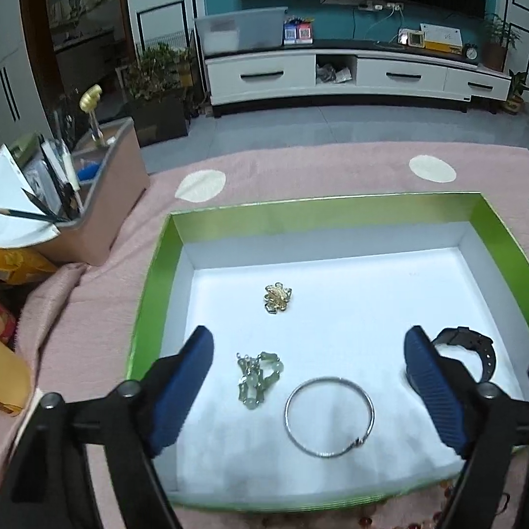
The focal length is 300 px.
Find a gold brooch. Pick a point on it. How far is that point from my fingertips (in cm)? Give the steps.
Where the fingertips would meet: at (307, 327), depth ≈ 13.1 cm
Gold brooch: at (276, 300), depth ≈ 24.1 cm
Ahead = object depth − fingertip depth = 24.1 − 13.1 = 11.0 cm
Right of the fingertips ≈ -2.5 cm
Down from the fingertips ≈ 0.7 cm
Total distance = √(ahead² + right² + down²) = √(11.0² + (-2.5)² + 0.7²) = 11.3 cm
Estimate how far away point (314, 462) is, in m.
0.161
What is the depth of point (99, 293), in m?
0.254
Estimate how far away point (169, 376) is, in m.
0.079
